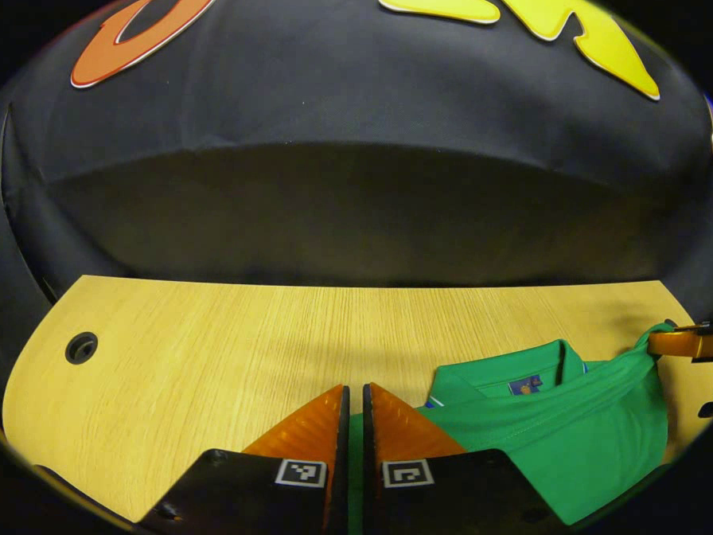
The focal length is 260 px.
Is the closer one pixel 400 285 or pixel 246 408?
pixel 246 408

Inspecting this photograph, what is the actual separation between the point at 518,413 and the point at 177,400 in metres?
0.32

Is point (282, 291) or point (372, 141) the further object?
point (282, 291)

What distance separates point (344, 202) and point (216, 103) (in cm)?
18.9

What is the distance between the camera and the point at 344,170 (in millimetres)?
235

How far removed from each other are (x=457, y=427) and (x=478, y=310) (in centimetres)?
16.9

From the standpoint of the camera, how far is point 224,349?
0.748 feet

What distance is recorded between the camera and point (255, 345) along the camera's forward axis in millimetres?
234

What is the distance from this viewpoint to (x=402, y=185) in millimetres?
236

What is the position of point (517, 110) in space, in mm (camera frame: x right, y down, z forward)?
(144, -165, 154)

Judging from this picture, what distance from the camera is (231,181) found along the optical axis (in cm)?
23.5

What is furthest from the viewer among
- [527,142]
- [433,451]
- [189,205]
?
[189,205]

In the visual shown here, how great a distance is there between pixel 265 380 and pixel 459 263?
0.26 metres

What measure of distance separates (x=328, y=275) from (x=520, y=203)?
0.831ft

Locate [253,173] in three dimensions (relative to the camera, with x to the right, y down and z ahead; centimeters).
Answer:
(-10.8, -11.0, 23.3)

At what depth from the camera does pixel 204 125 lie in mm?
186

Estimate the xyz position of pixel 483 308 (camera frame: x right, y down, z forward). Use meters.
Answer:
(0.156, 0.057, 0.282)

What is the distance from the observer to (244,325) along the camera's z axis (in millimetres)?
255

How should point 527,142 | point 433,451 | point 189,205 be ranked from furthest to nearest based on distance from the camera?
point 189,205, point 527,142, point 433,451

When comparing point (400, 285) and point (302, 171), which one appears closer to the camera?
point (302, 171)

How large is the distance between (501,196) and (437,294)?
154 millimetres

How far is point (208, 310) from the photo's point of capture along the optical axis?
270mm

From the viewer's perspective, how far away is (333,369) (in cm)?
21.4
